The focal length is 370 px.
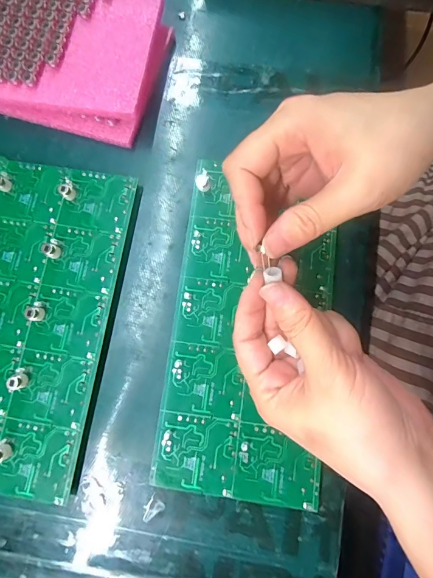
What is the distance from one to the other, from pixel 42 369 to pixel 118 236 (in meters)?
0.106

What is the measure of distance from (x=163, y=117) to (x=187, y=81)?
0.123 feet

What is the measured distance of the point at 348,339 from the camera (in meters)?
0.206

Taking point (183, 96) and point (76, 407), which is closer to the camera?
point (76, 407)

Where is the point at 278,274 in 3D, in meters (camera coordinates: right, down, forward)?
(0.033, -0.008, 0.193)

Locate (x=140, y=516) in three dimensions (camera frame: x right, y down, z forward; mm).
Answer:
(-49, 147, 260)

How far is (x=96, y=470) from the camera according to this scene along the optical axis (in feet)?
0.874

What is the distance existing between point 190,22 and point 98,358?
0.959ft

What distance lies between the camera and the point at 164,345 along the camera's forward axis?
27.3 cm

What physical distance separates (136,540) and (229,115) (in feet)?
1.027

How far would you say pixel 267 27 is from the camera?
11.86 inches

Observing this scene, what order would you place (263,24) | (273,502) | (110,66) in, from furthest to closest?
(263,24)
(110,66)
(273,502)

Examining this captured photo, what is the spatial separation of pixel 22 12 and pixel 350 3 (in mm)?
271

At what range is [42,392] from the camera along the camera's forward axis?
0.266 m

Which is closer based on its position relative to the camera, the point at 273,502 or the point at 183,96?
the point at 273,502

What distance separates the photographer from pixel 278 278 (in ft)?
0.625

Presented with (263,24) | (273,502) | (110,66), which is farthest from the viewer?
(263,24)

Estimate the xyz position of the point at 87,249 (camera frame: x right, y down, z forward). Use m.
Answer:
(-0.095, -0.031, 0.278)

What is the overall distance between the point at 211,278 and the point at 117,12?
226 mm

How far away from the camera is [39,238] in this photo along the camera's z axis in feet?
0.921

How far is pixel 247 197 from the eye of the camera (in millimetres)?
181

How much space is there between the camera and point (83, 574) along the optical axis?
25.7 centimetres

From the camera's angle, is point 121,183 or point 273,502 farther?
point 121,183
